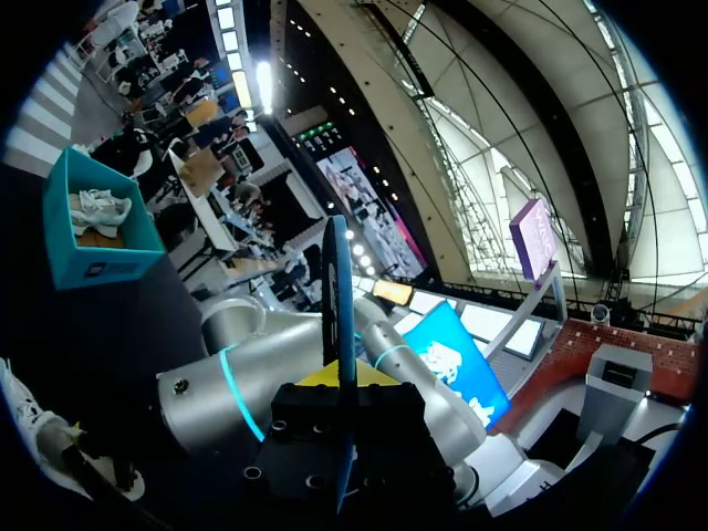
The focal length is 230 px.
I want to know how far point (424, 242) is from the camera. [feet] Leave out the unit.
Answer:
22.0
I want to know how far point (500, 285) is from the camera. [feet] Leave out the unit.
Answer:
15.5
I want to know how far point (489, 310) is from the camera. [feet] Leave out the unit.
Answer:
10.4
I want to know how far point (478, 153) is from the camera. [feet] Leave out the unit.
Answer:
15.2
